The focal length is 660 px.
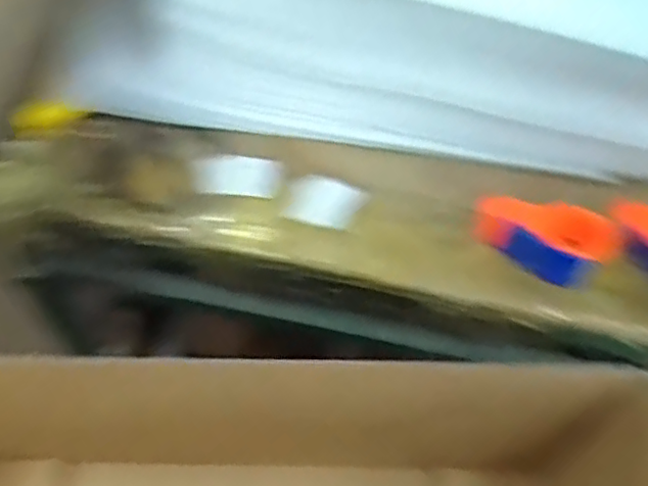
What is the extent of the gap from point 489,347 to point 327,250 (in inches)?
11.21

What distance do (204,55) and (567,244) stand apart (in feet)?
1.942

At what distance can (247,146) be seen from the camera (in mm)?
1039

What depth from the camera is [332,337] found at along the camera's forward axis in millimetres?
1026

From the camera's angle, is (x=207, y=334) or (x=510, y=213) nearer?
(x=510, y=213)

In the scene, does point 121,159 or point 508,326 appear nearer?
point 508,326

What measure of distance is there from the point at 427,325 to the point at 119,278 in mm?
516

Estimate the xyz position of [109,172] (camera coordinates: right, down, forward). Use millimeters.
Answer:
(-318, -105, 979)

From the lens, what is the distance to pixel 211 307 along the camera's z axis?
1108 mm

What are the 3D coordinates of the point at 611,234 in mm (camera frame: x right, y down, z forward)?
(370, -11, 848)

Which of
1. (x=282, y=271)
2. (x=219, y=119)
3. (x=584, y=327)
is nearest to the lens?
(x=584, y=327)

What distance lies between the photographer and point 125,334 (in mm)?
1444

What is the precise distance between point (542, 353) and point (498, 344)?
60 mm

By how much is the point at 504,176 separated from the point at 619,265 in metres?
0.214

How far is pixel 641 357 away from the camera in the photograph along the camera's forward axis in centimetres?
86.0

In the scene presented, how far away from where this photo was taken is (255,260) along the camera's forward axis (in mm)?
923

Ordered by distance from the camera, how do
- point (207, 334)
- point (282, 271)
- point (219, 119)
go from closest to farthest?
point (282, 271), point (219, 119), point (207, 334)

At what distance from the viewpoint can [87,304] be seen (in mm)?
1419

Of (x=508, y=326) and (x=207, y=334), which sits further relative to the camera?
(x=207, y=334)

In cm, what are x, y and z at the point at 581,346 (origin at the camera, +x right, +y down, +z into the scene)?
(34.1, 13.8, 87.5)

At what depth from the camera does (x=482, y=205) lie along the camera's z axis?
88.9 cm

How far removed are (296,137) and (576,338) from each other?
0.496 m

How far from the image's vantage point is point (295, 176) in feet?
3.446
